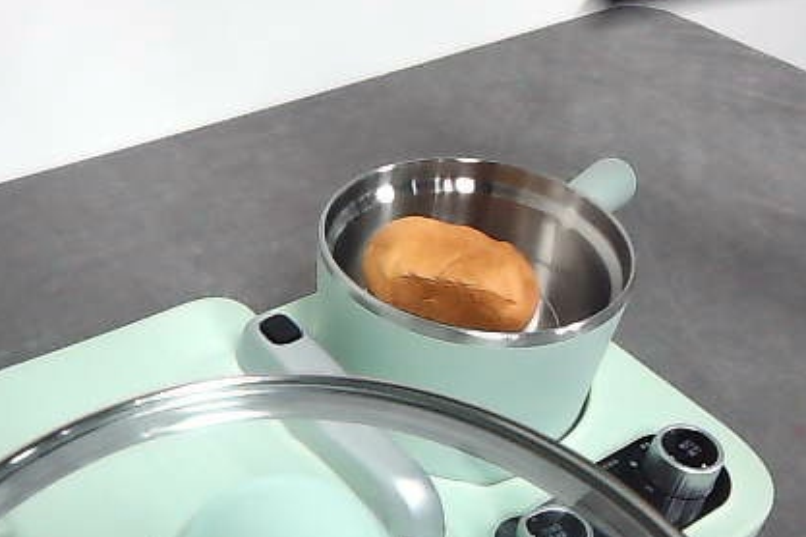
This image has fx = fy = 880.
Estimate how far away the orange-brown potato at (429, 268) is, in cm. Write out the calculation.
Real size ≈ 9.0 cm
Endpoints: (364, 253), (539, 295)
Size in pixels = sqrt((539 - 364)^2 + (295 - 253)^2) = 180 px
Distance from the camera = focal length * real size / size in pixels = 880 * 9.0 / 180 = 44.0 cm
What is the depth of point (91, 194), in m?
0.73
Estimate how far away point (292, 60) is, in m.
0.83
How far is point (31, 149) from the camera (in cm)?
73.7
